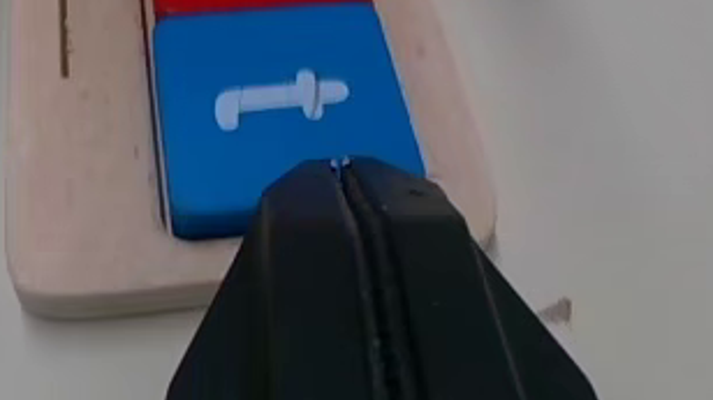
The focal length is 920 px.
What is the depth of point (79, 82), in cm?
12.7
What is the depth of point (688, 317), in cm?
11.8
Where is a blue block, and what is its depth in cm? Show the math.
Pixel: (244, 75)
Edge pixels: (163, 130), (405, 104)
Span in the image = sqrt((405 - 163)^2 + (130 - 104)^2) = 243 px
Actual span: about 3.1 cm
Depth = focal length * actual span / span in the image = 920 * 3.1 / 243 = 11.7 cm
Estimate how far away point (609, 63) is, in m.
0.14
